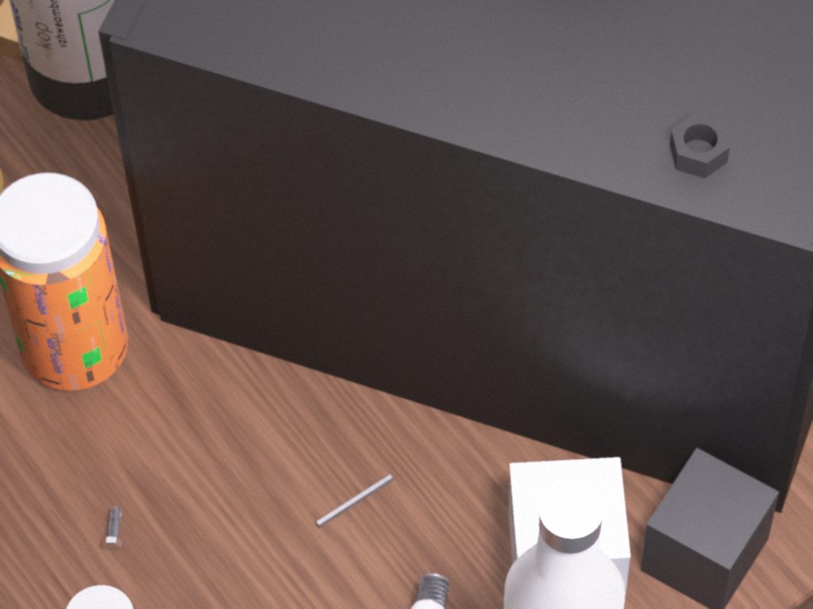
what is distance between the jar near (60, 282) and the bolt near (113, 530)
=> Roughly 0.5ft in a straight line.
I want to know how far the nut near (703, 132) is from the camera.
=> The nut near (703, 132) sits about 4.3ft away.
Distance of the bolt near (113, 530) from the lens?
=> Depth: 5.0ft.
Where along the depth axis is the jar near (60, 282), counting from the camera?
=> About 4.8ft.
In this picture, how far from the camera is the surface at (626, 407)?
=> Around 4.9ft.
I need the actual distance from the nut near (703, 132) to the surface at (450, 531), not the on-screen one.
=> 1.0ft
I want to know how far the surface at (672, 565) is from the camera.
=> Roughly 4.9ft.
